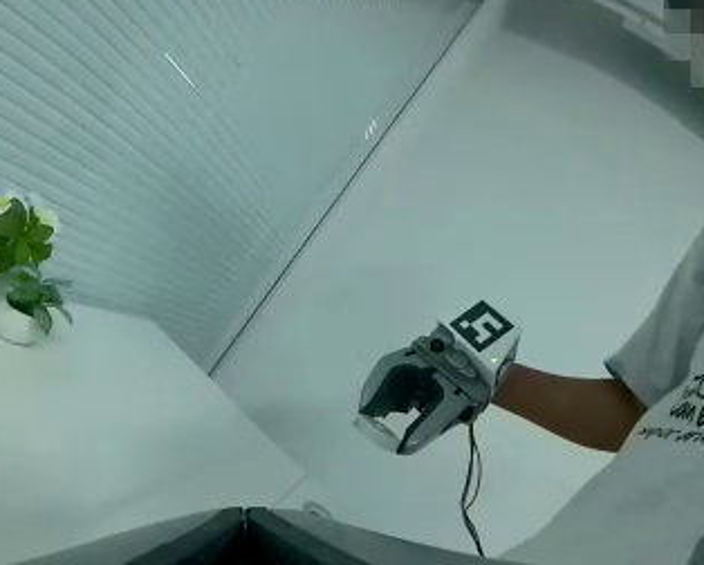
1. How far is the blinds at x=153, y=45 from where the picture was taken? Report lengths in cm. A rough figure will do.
40 cm.
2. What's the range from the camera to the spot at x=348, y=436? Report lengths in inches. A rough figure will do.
37 in.
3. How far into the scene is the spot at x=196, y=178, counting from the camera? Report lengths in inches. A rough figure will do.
24 in.
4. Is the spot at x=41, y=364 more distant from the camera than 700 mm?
Nope.
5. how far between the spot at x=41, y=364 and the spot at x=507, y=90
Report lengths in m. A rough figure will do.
1.57 m.
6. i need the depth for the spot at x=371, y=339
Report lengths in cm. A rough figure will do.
103 cm.
